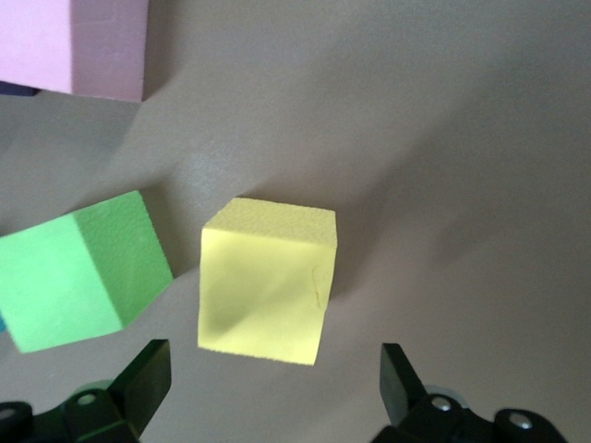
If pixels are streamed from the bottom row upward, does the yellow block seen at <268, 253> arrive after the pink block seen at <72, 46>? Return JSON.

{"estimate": "no"}

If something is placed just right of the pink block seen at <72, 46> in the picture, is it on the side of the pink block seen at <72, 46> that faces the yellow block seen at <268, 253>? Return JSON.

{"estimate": "yes"}

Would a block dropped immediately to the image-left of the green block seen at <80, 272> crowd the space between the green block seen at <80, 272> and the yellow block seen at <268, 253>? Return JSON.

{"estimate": "no"}

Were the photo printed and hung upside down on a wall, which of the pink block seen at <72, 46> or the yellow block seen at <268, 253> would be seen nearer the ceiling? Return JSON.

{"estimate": "the yellow block"}

